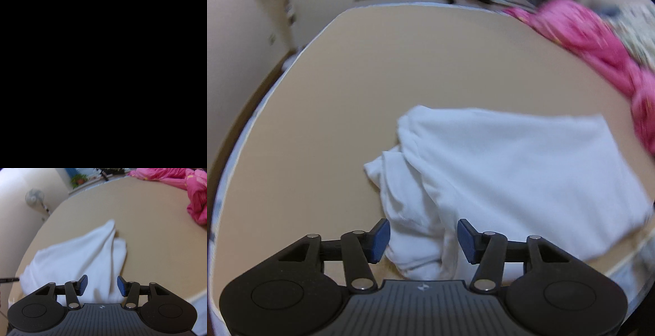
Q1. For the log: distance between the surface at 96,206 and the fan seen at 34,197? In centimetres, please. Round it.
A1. 174

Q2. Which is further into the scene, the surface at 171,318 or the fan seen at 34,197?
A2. fan seen at 34,197

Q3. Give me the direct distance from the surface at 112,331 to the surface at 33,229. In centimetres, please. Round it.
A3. 218

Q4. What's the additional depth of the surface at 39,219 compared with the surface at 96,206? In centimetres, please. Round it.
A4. 110

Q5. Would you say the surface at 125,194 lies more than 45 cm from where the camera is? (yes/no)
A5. yes

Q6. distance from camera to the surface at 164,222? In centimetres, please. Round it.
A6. 30

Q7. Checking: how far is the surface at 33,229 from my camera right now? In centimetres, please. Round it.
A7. 156

